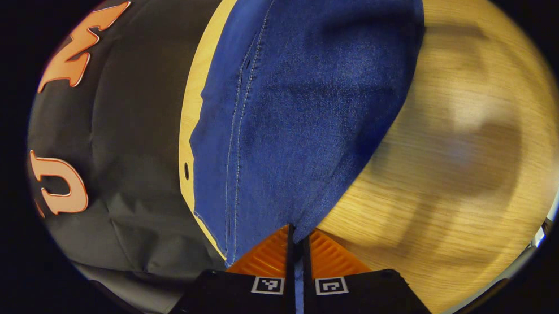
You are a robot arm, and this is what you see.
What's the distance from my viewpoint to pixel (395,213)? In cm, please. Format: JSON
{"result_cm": 8.8}

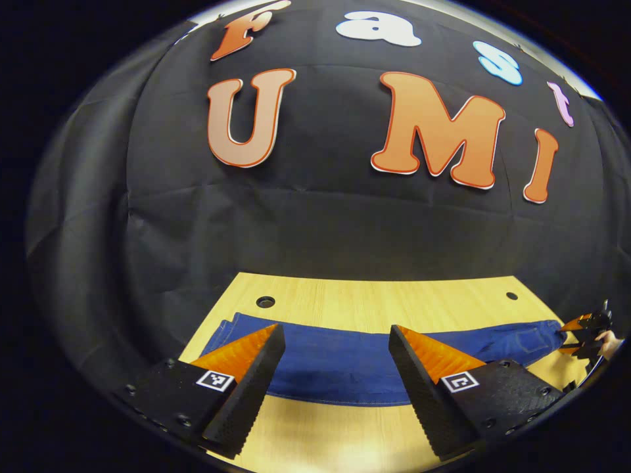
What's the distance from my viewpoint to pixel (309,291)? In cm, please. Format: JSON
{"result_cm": 61.5}

